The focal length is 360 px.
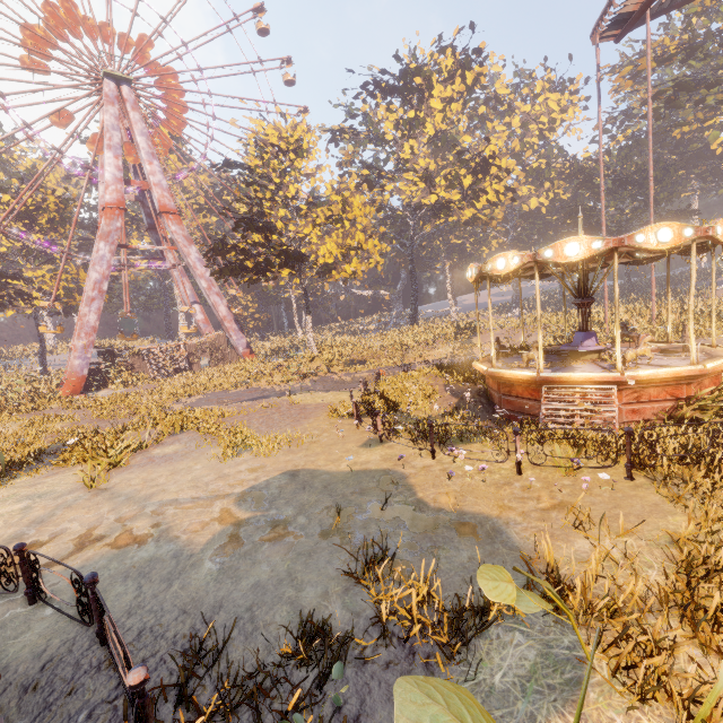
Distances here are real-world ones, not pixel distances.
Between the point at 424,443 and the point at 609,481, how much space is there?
4331 millimetres

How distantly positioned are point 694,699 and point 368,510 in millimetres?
4781

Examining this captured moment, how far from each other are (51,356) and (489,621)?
72500mm

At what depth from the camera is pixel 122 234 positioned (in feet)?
112

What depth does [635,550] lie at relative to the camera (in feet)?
16.8

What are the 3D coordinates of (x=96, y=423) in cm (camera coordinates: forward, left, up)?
(1728, 1266, -294)

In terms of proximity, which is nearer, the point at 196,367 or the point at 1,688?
the point at 1,688

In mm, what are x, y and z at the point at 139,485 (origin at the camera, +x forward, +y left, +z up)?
(9453, 5805, -3235)

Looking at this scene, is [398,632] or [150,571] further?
[150,571]

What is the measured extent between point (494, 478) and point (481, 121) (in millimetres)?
62899

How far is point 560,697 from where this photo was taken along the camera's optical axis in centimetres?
335

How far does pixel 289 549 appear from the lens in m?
6.09

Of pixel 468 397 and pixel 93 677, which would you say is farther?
pixel 468 397

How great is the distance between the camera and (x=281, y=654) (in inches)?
155

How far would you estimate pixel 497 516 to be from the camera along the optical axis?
20.9 ft

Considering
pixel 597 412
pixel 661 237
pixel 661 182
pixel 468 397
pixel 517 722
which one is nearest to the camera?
pixel 517 722

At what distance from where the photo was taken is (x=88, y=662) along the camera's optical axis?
433 cm

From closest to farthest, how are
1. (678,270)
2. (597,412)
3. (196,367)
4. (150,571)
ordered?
1. (150,571)
2. (597,412)
3. (196,367)
4. (678,270)

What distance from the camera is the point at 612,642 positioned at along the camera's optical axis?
3.61 m

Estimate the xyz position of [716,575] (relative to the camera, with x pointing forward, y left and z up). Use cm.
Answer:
(435, -428, -258)

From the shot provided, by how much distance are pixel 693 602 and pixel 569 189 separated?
71298 mm

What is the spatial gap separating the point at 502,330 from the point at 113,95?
4005cm

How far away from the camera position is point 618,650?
3.73 meters
